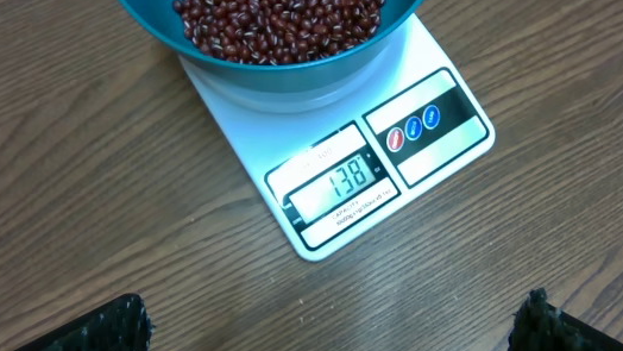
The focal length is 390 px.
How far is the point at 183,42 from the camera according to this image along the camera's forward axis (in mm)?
226

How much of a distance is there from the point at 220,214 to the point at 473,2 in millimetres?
241

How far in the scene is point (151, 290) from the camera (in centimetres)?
24.5

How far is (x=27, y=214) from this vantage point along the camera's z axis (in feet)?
0.849

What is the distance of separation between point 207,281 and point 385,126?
0.148 meters

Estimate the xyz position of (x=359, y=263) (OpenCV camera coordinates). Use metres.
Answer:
(0.031, 0.056, 0.244)

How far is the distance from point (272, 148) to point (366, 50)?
9.3 cm

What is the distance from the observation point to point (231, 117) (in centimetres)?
24.8

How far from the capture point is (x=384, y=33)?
6.55 inches

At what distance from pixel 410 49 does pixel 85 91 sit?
225 mm

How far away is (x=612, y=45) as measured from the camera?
0.897ft

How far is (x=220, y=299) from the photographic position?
9.52 inches

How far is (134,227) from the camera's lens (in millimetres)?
254

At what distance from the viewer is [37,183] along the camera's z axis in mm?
263

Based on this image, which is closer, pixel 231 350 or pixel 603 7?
pixel 231 350

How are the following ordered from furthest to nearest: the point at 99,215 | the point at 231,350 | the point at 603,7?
1. the point at 603,7
2. the point at 99,215
3. the point at 231,350

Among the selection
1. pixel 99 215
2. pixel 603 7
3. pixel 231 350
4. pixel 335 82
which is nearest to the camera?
pixel 335 82

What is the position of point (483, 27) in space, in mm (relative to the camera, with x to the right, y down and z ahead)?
(128, -110, 280)

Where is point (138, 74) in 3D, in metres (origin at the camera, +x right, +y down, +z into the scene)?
(-0.121, -0.071, 0.280)

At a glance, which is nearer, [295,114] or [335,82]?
[335,82]

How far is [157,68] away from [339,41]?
0.137 meters

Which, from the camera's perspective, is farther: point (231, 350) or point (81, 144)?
point (81, 144)

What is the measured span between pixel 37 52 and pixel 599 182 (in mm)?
404
